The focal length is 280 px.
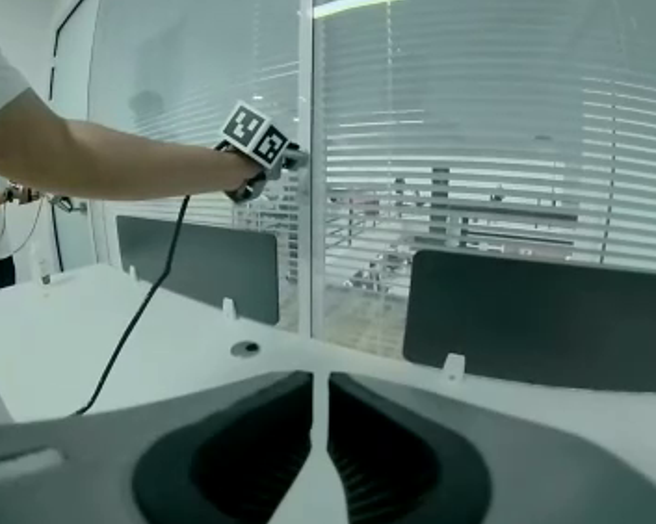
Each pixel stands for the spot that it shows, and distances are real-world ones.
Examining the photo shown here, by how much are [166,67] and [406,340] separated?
1.071 m

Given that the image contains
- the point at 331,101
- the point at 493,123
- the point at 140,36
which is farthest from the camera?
the point at 140,36

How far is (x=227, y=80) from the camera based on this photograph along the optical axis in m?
0.633

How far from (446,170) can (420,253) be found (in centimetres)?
16.4

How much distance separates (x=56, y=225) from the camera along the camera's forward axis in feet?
5.314

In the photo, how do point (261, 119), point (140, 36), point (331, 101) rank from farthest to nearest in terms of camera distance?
point (140, 36) → point (331, 101) → point (261, 119)

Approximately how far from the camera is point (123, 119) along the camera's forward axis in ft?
2.879

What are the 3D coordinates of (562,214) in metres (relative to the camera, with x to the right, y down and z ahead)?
(0.418, -0.074, 0.414)

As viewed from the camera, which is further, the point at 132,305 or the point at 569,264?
the point at 132,305

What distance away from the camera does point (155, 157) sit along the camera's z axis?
30.1 cm

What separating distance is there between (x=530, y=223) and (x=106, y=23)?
184.4cm

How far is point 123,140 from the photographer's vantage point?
270 millimetres

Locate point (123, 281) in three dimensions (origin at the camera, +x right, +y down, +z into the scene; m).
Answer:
(-0.784, 0.091, 0.940)

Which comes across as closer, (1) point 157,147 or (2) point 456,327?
(1) point 157,147

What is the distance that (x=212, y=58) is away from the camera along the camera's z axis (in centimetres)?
63.6

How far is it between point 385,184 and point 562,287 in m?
0.374

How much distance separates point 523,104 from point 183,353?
848 mm

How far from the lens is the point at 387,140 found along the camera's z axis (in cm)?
51.7

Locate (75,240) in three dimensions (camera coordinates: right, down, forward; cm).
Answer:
(-162.4, -9.8, 143.1)

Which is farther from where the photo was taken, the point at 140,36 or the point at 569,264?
the point at 140,36

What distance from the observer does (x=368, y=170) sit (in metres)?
0.547

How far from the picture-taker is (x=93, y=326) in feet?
2.076

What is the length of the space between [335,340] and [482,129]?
54.8cm
